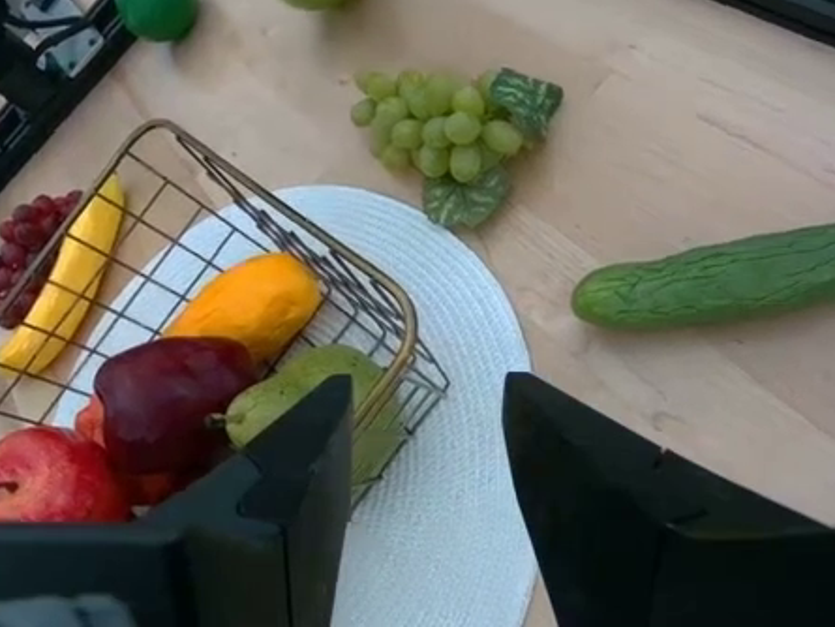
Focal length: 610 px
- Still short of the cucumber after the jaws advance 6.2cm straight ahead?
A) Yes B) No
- A
